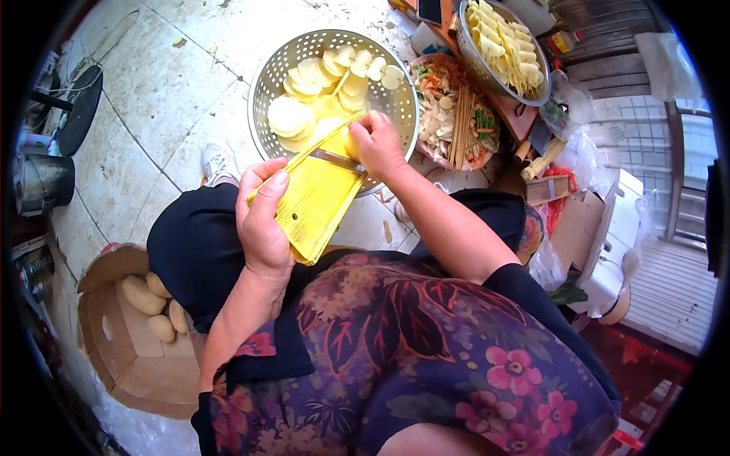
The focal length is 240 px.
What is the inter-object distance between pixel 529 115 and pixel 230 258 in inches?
35.30

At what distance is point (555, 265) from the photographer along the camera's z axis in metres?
0.668

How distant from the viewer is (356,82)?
16.84 inches

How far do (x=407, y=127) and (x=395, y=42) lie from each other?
544mm

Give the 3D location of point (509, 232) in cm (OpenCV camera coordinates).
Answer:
(24.5, 2.3, 35.4)

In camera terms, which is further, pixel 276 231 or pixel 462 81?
pixel 462 81

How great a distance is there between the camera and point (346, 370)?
17.1 centimetres

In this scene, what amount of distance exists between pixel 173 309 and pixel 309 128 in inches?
24.16

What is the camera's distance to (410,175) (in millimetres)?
331

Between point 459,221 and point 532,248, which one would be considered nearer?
point 459,221

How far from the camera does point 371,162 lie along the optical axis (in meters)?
0.342

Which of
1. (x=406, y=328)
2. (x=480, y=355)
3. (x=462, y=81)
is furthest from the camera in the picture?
(x=462, y=81)

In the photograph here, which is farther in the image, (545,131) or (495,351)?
(545,131)

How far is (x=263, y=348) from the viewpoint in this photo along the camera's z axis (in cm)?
18.0

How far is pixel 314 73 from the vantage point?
38.8cm

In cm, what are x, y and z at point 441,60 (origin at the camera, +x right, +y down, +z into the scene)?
(23.2, -49.7, 58.5)

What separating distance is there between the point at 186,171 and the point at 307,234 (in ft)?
2.037

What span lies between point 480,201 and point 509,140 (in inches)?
19.98

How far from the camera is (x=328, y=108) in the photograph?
435 millimetres

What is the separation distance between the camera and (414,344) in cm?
15.7

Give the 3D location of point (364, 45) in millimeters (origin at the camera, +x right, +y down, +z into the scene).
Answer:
(-6, -356, 384)

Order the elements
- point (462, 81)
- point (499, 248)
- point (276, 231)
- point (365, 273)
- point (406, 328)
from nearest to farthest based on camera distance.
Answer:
point (406, 328)
point (276, 231)
point (365, 273)
point (499, 248)
point (462, 81)

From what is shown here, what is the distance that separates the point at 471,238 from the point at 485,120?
0.520m
